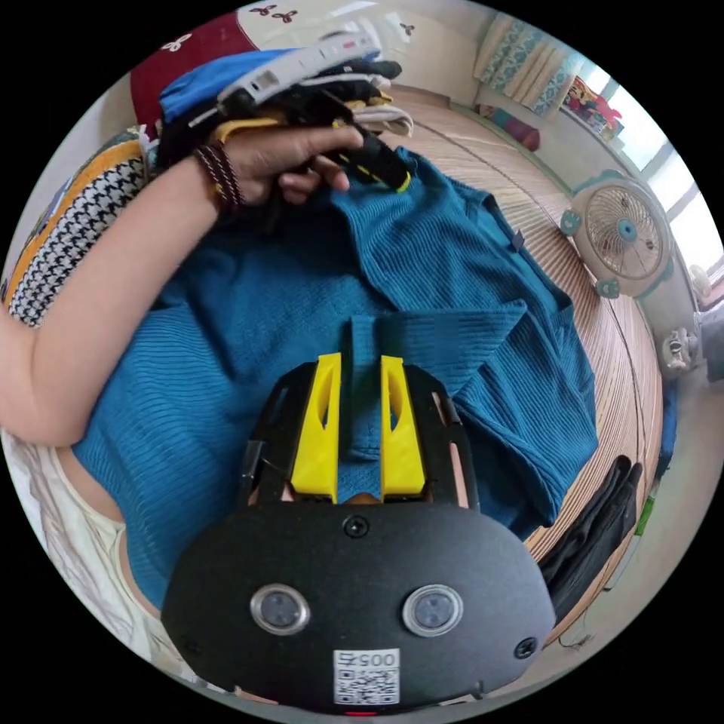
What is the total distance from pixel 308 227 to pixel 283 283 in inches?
2.67

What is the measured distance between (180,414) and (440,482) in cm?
17.4

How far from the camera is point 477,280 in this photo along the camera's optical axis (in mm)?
194

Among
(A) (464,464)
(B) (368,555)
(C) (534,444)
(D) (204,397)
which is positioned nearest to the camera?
(B) (368,555)

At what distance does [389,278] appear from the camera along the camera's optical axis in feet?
0.592

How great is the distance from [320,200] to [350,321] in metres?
0.128

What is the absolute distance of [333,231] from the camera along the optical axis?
7.06 inches

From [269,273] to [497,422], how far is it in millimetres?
245

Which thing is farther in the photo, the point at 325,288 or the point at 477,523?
the point at 325,288

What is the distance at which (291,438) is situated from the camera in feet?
0.238

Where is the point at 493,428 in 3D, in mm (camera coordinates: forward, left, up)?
(153, -107, -52)

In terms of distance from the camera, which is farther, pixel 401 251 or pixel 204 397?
pixel 401 251

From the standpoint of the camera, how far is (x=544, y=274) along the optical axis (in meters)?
0.220

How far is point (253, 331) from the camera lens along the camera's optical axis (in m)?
0.161

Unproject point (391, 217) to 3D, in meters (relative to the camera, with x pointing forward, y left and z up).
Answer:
(0.188, -0.028, 0.155)

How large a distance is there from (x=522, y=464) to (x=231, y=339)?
0.279 m

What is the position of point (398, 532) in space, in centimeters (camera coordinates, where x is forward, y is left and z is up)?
(4.3, -0.8, -4.2)

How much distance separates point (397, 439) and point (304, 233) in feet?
0.663

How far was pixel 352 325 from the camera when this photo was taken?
0.166 meters

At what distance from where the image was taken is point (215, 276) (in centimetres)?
16.4

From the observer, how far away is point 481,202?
8.37 inches

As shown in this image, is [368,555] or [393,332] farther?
[393,332]

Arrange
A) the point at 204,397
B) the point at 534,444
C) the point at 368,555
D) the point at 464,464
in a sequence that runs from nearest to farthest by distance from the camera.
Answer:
the point at 368,555 → the point at 464,464 → the point at 204,397 → the point at 534,444
